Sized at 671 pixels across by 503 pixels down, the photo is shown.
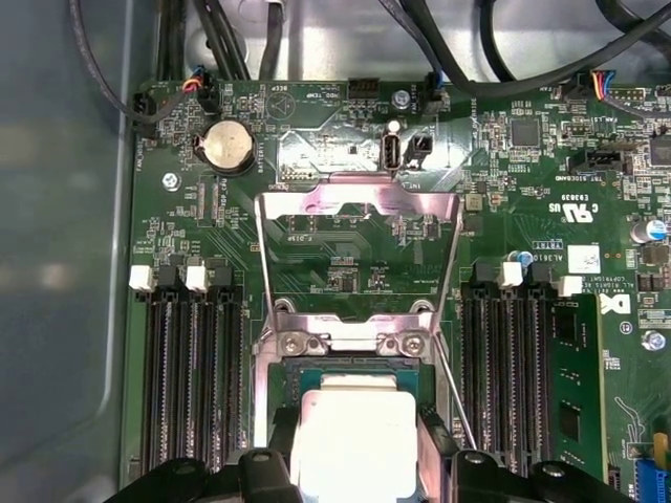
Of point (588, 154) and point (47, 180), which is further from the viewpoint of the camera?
point (588, 154)

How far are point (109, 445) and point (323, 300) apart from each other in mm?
98

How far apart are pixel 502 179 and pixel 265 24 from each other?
130mm

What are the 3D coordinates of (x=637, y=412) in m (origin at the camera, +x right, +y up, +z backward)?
(0.121, -0.062, -0.163)

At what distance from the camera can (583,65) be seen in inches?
6.48

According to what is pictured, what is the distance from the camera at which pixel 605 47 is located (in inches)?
6.41

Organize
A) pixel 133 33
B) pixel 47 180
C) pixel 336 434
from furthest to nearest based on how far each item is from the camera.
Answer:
pixel 133 33 → pixel 336 434 → pixel 47 180

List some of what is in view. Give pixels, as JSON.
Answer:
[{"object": "cpu cover", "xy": [316, 200]}]

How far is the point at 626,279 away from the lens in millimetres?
167

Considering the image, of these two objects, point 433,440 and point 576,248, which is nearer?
point 433,440

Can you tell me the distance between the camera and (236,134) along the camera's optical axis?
0.167 m

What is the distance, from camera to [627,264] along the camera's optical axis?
16.8 centimetres

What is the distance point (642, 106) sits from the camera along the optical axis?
174 millimetres

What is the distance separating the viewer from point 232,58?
7.34 inches

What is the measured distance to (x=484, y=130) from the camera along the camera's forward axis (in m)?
0.173

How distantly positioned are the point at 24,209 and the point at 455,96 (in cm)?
15.9

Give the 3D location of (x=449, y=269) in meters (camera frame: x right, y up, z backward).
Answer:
(0.046, -0.006, -0.167)

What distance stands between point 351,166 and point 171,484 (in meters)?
0.126
